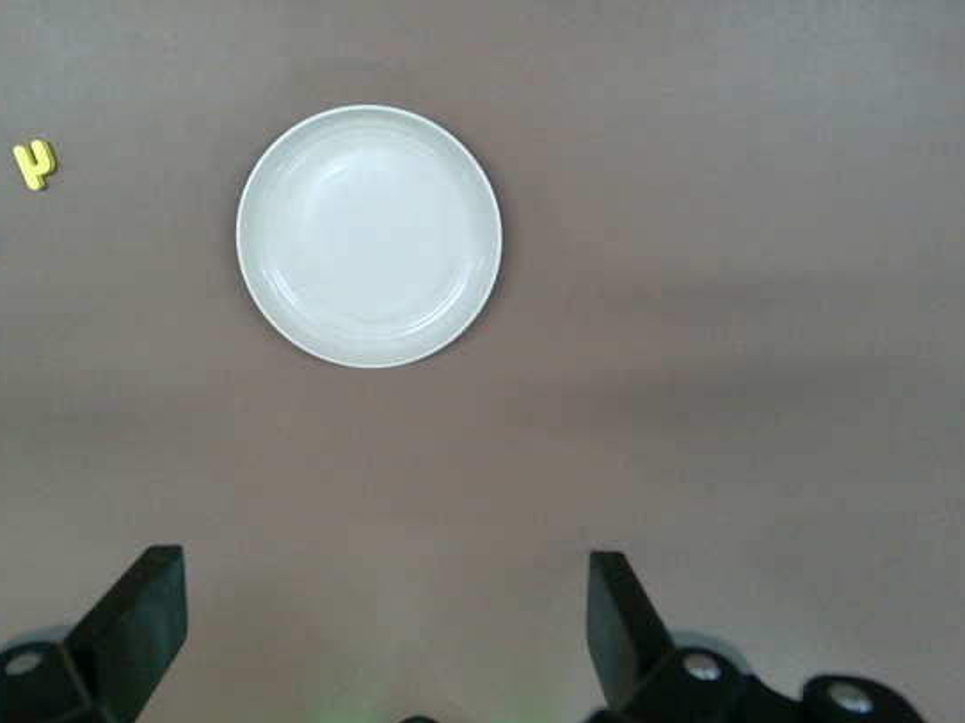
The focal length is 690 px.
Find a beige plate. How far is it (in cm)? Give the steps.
Pixel: (366, 235)
Edge pixels: (235, 237), (502, 237)
Span in pixels = 502 − 235 = 267 px
Real span ≈ 20.1 cm
Distance = focal length × real span ÷ span in pixels = 690 × 20.1 ÷ 267 = 51.9 cm
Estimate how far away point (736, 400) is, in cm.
57.5
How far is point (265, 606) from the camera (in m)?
0.619
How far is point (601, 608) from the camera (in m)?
0.136
